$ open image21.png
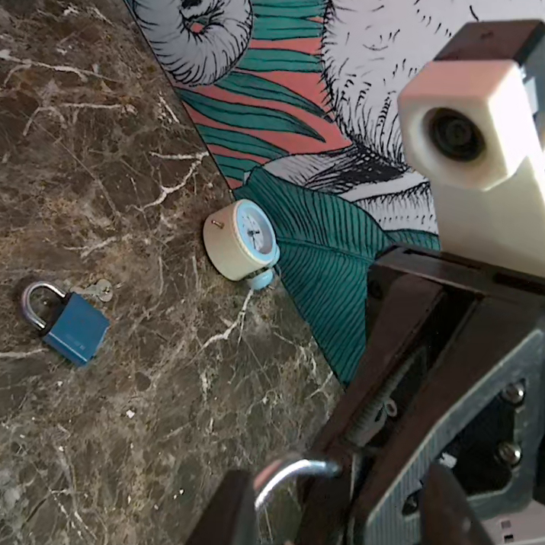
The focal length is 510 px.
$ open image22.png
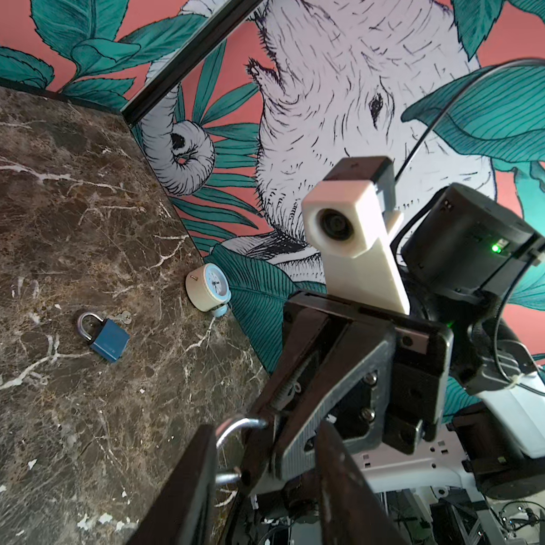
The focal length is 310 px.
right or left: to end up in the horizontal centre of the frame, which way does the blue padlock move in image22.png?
right
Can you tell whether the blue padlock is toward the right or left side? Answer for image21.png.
left
